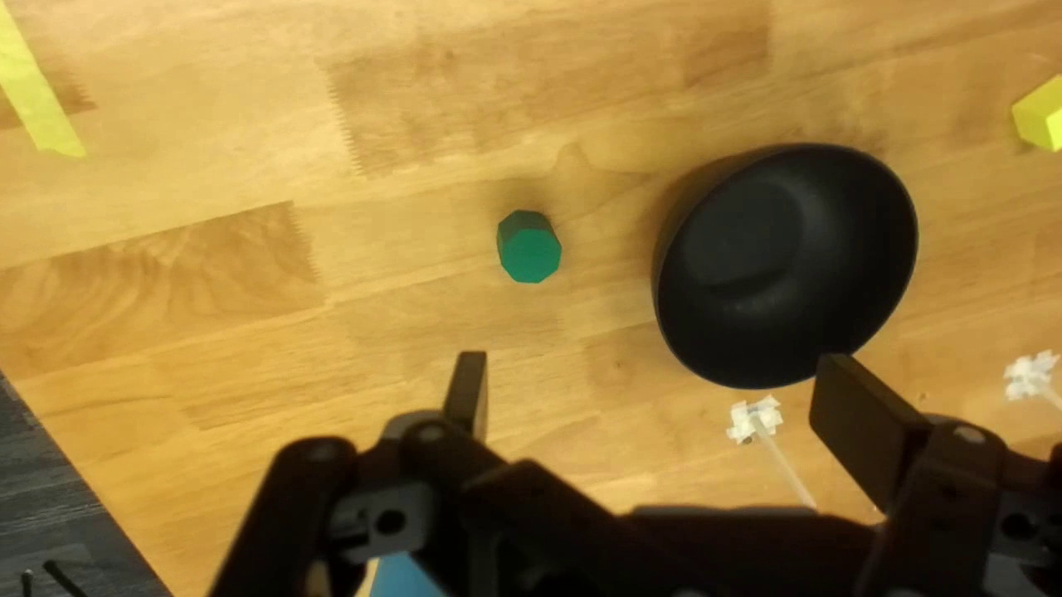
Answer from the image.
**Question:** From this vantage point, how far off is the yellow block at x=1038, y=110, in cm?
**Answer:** About 40.5 centimetres.

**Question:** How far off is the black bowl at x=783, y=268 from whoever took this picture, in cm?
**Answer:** About 45.0 centimetres.

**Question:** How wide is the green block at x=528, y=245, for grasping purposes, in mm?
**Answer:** About 38 millimetres.

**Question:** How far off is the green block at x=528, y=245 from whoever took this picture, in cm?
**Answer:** About 37.9 centimetres.

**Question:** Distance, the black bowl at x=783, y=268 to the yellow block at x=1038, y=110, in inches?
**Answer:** About 7.4 inches.

